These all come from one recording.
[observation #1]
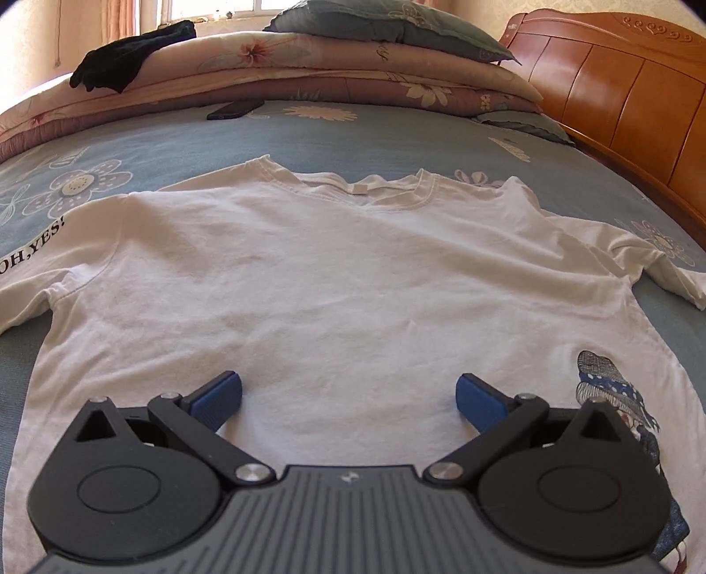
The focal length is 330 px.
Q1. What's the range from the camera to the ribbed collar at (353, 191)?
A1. 0.314 m.

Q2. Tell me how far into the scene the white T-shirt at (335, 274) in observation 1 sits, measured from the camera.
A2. 0.212 m.

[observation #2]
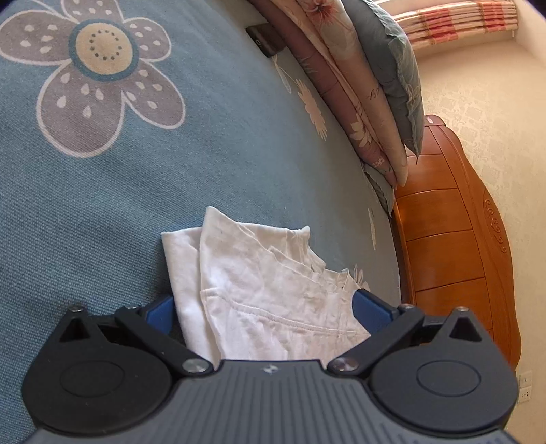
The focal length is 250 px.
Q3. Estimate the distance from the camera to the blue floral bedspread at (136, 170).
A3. 0.137 m.

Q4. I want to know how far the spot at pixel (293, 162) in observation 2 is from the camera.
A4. 0.340 m.

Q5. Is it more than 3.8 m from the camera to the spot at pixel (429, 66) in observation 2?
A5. Nope.

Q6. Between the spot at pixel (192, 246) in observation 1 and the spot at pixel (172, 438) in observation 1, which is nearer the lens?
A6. The spot at pixel (172, 438) in observation 1.

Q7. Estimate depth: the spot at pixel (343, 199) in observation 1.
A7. 0.293 m.

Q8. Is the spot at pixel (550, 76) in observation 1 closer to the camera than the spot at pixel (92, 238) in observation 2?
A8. Nope.

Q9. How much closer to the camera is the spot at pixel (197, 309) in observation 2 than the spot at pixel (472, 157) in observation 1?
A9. 0.337 m.

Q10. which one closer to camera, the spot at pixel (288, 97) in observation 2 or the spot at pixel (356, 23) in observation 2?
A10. The spot at pixel (288, 97) in observation 2.

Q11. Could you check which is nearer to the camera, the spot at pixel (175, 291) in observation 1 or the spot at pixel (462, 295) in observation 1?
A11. The spot at pixel (175, 291) in observation 1.

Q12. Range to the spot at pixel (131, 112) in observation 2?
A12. 0.139 m.

